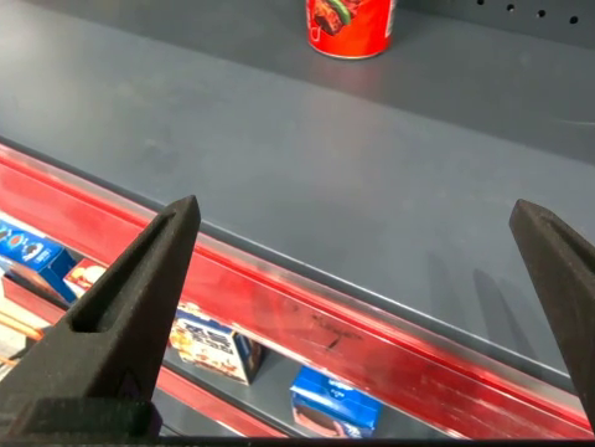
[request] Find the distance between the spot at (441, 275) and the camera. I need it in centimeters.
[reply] 17.6
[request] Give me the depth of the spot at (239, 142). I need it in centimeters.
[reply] 23.5
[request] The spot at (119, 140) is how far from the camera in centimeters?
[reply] 23.6
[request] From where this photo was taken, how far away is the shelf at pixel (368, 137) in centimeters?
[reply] 23.8
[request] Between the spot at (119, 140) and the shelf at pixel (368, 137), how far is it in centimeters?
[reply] 14.2
